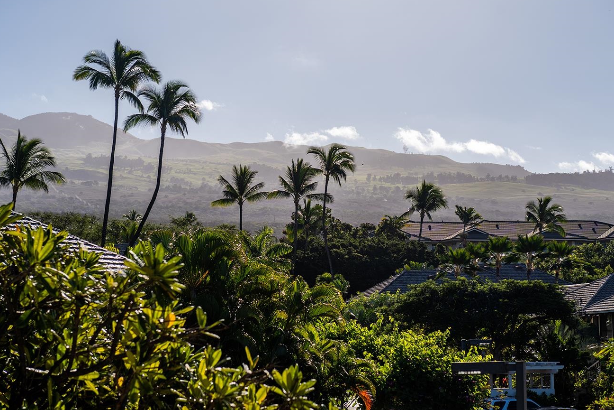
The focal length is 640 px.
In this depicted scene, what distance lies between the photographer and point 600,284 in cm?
4056

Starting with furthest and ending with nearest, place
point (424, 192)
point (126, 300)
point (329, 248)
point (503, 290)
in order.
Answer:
point (424, 192), point (329, 248), point (503, 290), point (126, 300)

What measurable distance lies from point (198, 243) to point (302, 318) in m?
3.11

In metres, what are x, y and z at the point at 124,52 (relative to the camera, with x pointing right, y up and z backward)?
(-9.88, 8.21, -34.54)

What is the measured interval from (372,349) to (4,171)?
26118mm

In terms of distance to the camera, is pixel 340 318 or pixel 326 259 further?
pixel 326 259

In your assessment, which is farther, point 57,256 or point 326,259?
point 326,259

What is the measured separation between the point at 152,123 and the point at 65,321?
112 ft

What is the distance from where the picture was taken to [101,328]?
10.1ft

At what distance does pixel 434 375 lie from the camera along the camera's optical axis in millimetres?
13403

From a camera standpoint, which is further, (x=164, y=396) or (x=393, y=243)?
(x=393, y=243)

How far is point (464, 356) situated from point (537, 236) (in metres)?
31.9

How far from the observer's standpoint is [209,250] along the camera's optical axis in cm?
1382

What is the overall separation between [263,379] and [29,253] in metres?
1.28

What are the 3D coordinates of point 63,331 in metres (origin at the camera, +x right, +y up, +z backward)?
(-1.23, -0.64, -3.22)

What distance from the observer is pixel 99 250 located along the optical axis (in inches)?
283

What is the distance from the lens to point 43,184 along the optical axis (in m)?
33.5

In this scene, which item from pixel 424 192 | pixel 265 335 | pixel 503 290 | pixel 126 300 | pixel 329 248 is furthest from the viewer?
pixel 424 192

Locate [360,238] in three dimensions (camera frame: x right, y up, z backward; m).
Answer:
(5.81, -3.62, -68.69)

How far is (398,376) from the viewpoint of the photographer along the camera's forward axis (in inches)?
532

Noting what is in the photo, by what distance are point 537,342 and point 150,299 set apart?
110ft

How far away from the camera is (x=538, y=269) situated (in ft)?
178

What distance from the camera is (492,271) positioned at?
1931 inches
